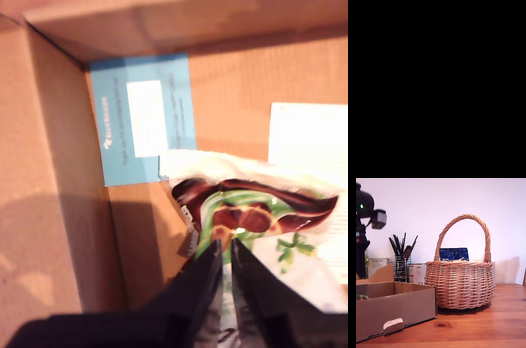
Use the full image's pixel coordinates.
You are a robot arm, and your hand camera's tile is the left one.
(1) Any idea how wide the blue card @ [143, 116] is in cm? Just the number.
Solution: 6.3
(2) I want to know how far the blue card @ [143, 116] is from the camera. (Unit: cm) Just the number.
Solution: 21.7
